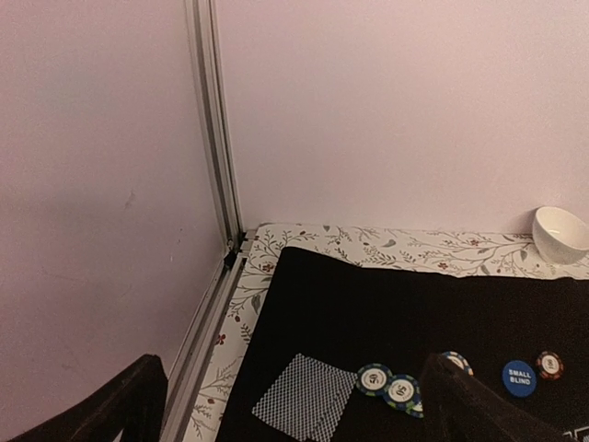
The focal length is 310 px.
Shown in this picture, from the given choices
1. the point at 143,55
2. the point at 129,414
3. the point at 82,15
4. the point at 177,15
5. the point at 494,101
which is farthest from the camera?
the point at 494,101

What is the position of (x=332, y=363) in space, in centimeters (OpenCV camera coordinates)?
(4.4, 15.7, 31.1)

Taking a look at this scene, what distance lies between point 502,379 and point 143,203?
43.9cm

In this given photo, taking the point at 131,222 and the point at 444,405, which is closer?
the point at 444,405

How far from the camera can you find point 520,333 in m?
0.31

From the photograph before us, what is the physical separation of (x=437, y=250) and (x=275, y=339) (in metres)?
0.29

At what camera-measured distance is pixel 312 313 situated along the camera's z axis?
36.3cm

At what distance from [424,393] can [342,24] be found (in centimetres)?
39.6

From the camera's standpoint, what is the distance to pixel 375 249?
1.535 ft

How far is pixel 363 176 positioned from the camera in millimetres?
462

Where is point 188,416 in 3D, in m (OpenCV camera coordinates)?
(-0.106, 0.205, 0.266)

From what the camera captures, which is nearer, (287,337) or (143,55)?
(143,55)

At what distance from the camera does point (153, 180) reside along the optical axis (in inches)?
12.58

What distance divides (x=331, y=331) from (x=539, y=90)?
17.49 inches

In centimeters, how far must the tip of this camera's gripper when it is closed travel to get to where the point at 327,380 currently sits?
23.5

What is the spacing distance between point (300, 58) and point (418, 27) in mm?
161

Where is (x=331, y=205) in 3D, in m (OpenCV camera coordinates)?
(0.064, -0.018, 0.499)

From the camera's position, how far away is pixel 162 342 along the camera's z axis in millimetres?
338

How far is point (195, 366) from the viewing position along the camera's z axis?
0.33 meters

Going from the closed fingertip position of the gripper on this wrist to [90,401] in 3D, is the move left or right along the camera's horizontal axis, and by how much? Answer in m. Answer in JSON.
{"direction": "left", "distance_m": 0.052}

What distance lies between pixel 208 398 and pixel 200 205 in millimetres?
261

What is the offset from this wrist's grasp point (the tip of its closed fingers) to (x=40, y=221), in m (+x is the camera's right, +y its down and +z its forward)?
(-0.179, -0.049, 0.081)

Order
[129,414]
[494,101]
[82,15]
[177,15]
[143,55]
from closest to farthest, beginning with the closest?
[129,414] < [82,15] < [143,55] < [177,15] < [494,101]

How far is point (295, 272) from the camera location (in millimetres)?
405

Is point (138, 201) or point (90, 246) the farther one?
point (138, 201)

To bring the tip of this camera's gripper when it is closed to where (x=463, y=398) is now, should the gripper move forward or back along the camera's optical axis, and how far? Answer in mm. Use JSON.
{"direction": "back", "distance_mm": 29}

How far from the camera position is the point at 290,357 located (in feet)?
1.04
